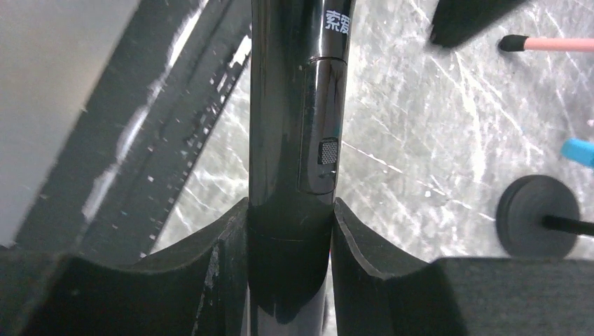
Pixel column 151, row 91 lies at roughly 30.6 cm from the camera.
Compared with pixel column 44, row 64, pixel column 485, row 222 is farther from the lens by 8.8 cm.
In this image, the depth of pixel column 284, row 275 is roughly 11.9 cm.
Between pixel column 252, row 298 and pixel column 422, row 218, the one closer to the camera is pixel column 252, row 298.
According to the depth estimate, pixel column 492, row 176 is 37.9 cm from the camera.
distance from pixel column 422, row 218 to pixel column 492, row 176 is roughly 10.8 cm
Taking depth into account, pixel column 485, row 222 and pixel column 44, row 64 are 51.5 cm apart.
